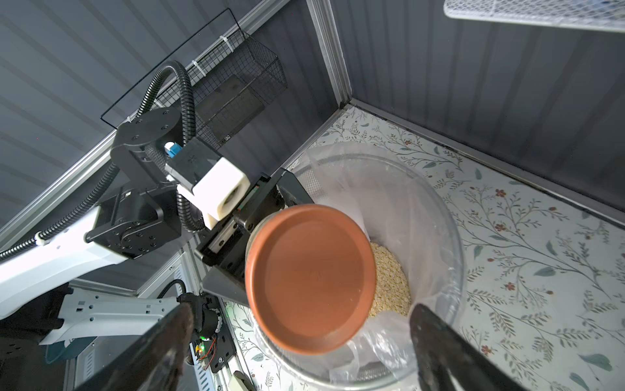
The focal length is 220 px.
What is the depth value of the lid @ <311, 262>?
about 12.9 cm
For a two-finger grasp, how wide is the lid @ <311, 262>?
about 7.7 cm
